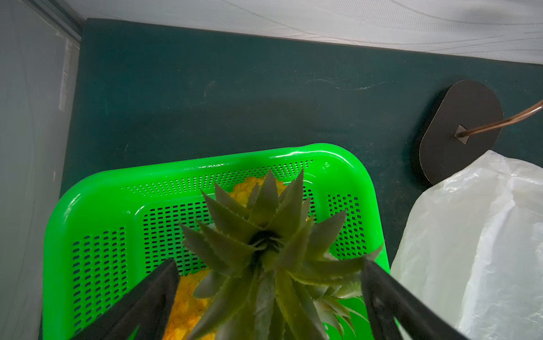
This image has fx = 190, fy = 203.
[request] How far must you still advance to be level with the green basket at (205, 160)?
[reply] 14.1 centimeters
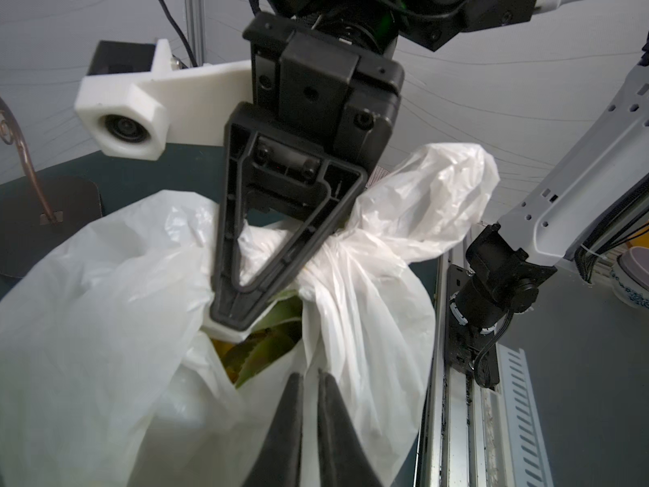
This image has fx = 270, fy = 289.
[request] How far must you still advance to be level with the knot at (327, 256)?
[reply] 3.1 centimeters
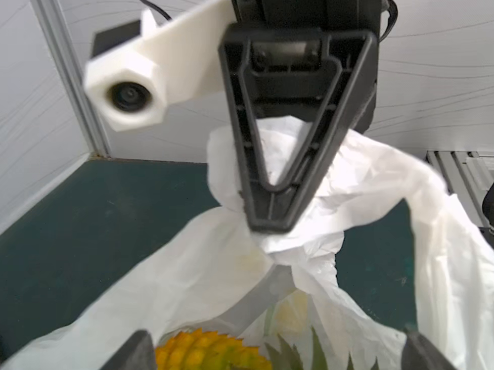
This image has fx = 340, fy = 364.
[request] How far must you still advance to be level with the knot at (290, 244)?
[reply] 3.1 centimeters
